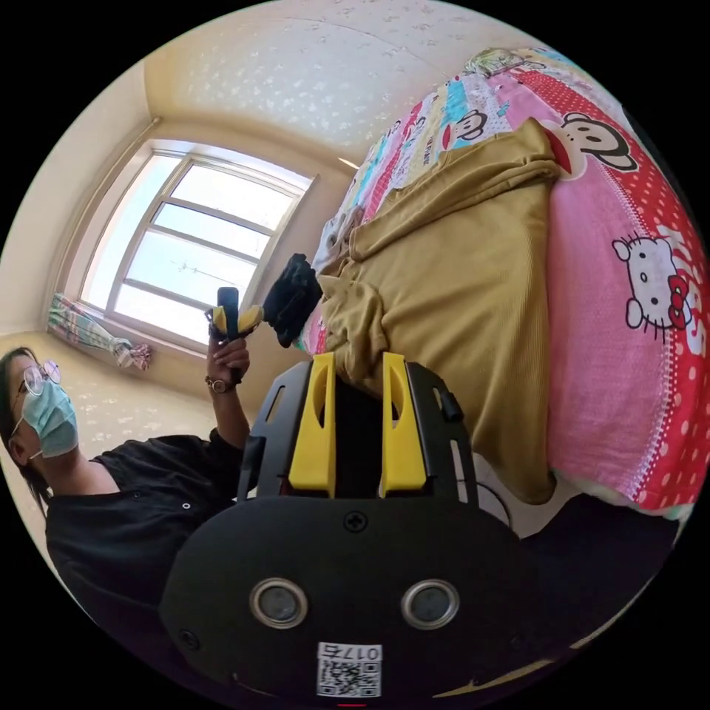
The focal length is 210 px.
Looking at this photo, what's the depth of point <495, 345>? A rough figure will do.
6 inches
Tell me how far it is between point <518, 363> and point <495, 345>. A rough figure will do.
1 inch
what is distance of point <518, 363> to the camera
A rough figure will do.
5 inches
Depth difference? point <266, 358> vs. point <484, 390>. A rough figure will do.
53 inches
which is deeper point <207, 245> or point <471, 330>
Point <207, 245>
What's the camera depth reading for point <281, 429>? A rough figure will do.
3 inches
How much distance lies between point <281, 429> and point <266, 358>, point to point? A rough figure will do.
62 inches
